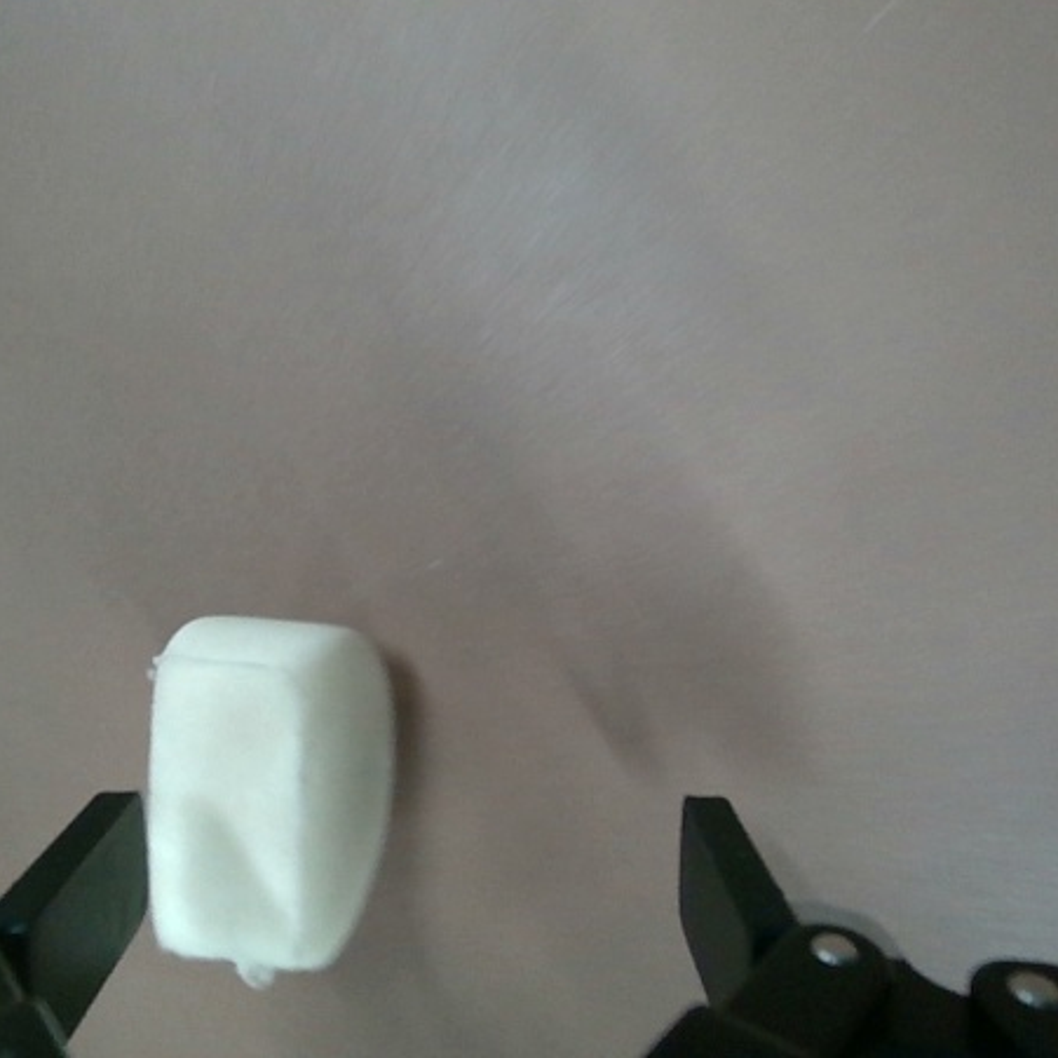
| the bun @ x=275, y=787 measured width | 48 mm |
